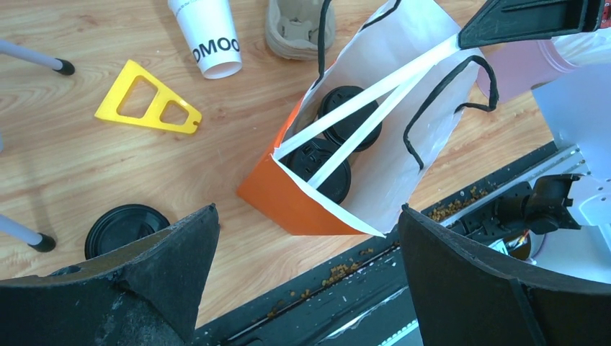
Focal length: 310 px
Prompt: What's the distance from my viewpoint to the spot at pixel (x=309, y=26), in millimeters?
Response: 519

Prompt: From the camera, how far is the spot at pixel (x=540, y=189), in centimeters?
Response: 51.5

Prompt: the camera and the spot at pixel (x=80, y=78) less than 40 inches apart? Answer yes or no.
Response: Yes.

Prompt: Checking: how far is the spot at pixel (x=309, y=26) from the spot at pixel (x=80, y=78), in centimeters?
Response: 35.0

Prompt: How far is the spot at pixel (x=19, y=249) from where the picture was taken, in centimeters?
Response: 37.1

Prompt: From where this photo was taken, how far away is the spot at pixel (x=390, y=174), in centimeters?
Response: 32.2

